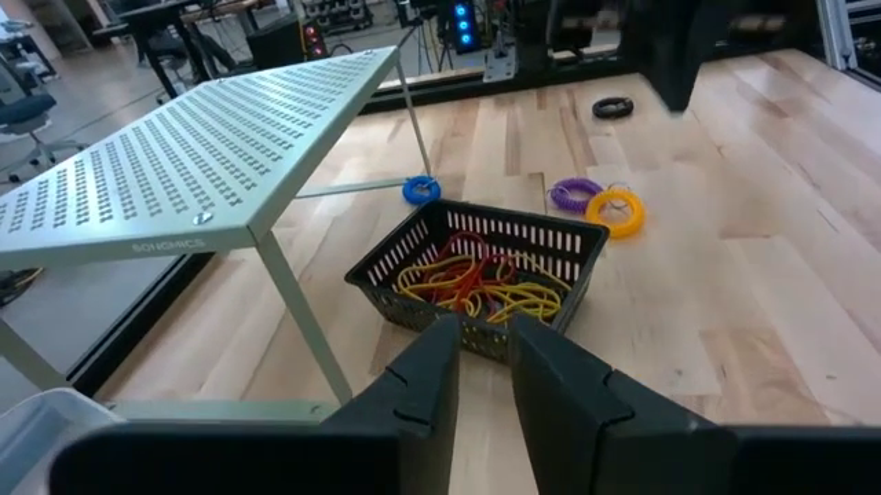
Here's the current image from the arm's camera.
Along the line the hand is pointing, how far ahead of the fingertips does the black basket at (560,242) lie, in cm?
About 21.2 cm, forward only.
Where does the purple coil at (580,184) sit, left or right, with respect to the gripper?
Should be right.
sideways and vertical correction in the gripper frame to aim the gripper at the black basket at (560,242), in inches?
The gripper should go 2.9 in right and 2.0 in down.
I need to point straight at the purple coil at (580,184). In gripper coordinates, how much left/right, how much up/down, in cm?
The alignment correction needed for the purple coil at (580,184) in the tool frame is 12.4 cm right and 3.3 cm down.
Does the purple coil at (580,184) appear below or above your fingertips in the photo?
The purple coil at (580,184) appears above the fingertips in the photo.
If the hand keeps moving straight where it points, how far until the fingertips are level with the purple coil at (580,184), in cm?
Estimated 34.2 cm.
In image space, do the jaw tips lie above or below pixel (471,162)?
The jaw tips appear below pixel (471,162) in the 2D image.
